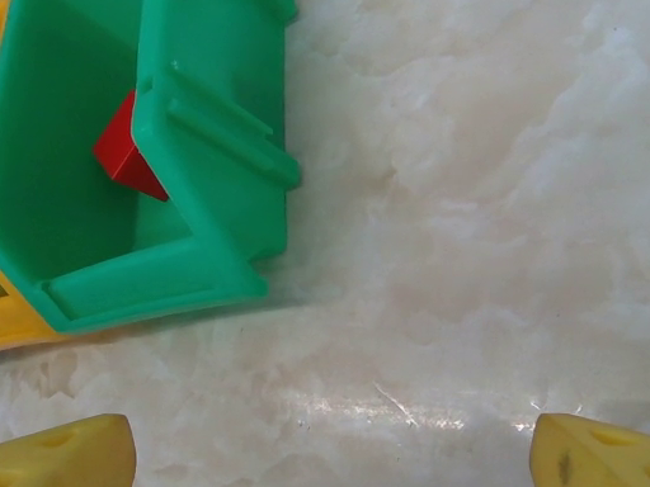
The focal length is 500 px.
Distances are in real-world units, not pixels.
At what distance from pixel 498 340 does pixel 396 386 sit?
37 millimetres

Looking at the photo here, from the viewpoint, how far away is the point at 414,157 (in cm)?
18.4

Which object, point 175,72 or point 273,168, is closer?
point 175,72

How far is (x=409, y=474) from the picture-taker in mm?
153

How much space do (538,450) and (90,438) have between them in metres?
0.078

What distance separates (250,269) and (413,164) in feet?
0.230

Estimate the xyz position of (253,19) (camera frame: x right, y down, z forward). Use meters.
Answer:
(-0.031, -0.098, 0.220)

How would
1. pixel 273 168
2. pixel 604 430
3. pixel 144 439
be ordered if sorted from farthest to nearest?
pixel 144 439
pixel 273 168
pixel 604 430

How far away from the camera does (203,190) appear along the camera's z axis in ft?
0.524

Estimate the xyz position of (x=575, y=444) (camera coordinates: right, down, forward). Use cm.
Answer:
(4.0, 3.2, 7.7)

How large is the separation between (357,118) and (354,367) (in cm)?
9.9

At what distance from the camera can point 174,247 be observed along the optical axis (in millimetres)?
177

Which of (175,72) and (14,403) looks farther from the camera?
(14,403)

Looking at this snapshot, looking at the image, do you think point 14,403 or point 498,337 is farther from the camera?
point 14,403

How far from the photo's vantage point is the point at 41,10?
24.9 centimetres

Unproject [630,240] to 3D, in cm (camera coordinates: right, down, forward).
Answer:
(8.4, -0.1, 13.6)

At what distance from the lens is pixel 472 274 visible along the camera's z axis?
0.159 m

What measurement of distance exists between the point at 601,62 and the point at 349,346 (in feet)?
0.404

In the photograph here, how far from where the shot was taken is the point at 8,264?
0.210m

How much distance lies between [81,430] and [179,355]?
0.150 metres

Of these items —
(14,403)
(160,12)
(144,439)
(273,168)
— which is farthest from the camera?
(14,403)

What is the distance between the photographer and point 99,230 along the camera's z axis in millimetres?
248

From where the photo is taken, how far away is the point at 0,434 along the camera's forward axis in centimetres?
30.2
